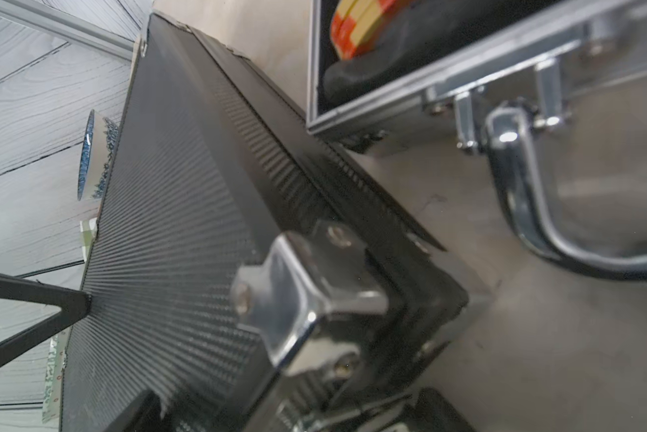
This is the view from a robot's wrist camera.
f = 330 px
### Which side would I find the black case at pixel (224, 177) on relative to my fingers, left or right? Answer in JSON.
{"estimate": "left"}

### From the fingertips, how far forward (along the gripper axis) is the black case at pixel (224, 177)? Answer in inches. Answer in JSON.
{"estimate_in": 0.7}

